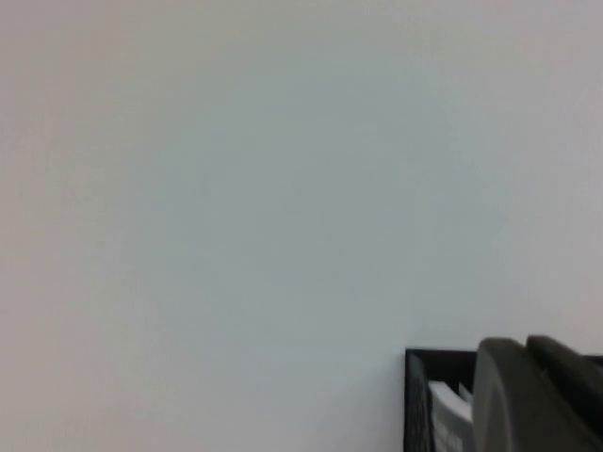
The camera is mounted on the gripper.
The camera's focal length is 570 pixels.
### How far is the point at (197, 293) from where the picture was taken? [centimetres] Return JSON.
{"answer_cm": 56.8}

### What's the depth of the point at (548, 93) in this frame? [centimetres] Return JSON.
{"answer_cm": 55.2}

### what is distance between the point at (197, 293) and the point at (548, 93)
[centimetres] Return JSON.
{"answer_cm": 39.4}

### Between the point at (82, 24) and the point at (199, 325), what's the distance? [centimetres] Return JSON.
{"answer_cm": 31.5}

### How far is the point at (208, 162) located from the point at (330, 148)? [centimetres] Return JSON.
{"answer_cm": 12.1}

